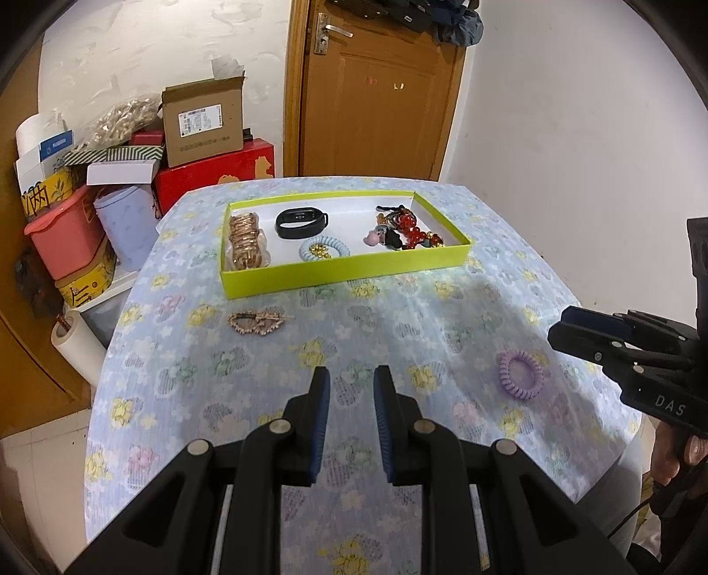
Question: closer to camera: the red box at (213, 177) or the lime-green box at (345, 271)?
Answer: the lime-green box

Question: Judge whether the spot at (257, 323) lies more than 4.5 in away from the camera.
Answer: yes

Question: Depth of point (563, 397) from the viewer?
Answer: 7.6 in

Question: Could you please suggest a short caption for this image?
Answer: Gripper above a table of accessories

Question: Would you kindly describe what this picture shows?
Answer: Black gripper jaws reach over a table with a floral cloth, where an open tray holds bracelets and other small accessories, with boxes and a wooden door in the background.

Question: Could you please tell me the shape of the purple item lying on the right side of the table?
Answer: It is a round, coiled ring with an open centre.

